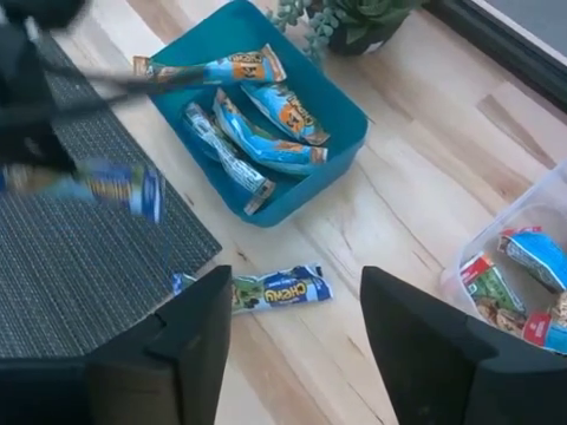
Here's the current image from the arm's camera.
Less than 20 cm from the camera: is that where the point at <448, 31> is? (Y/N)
N.
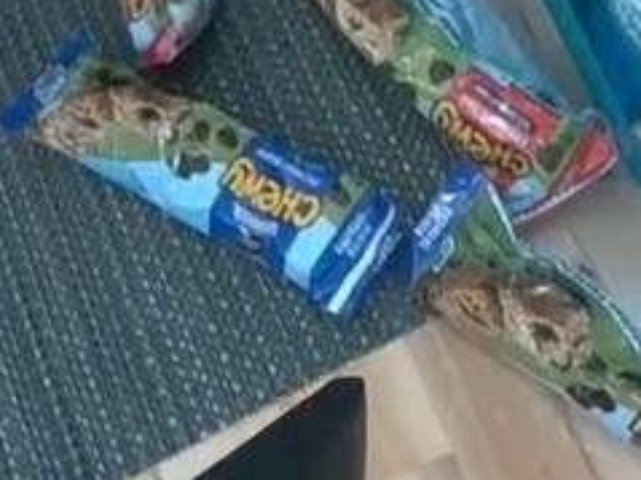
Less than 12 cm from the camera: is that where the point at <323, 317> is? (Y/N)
N.
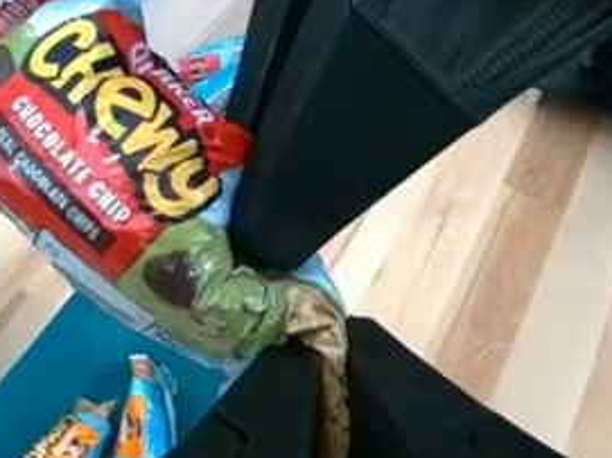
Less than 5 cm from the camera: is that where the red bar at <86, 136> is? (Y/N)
N.
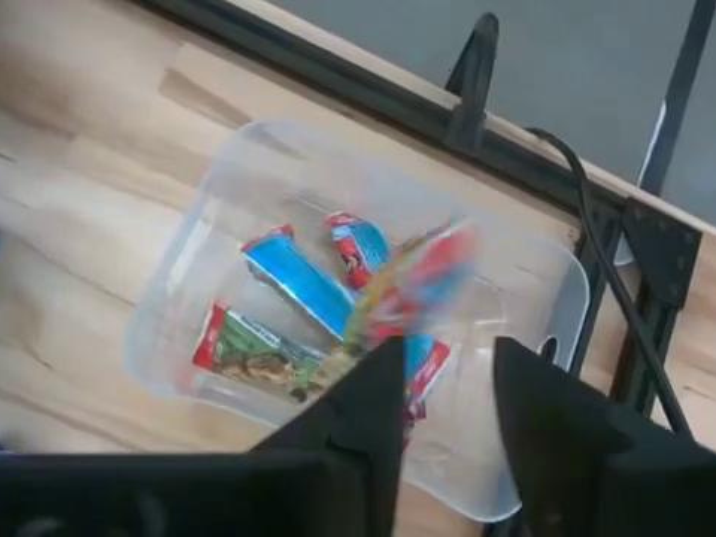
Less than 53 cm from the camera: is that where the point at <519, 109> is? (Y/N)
N.
